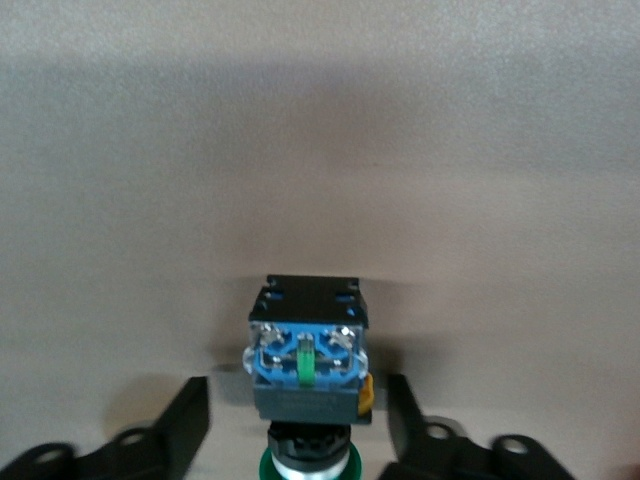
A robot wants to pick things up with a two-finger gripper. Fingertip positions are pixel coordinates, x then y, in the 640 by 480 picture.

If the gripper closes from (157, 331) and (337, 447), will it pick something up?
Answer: No

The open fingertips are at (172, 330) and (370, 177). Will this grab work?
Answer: No

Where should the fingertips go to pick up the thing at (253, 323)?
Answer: [[226, 334], [403, 341]]

